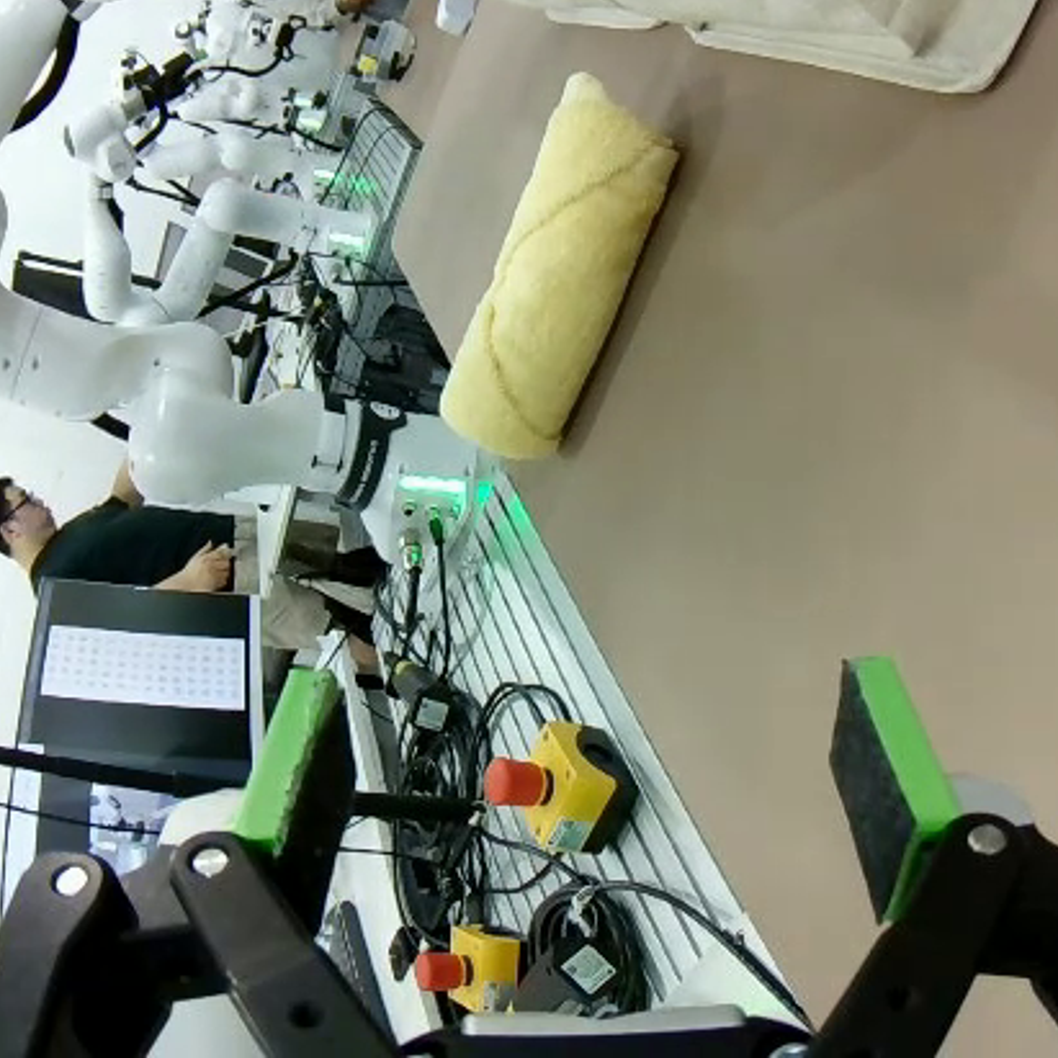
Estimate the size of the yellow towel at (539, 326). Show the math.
Real size ~ 21.6 cm
Edges: (490, 451), (625, 112)
Size in pixels = sqrt((625 - 490)**2 + (451 - 112)**2) = 365 px
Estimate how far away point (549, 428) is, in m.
0.57
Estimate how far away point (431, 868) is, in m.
0.94
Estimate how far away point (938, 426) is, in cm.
31.9
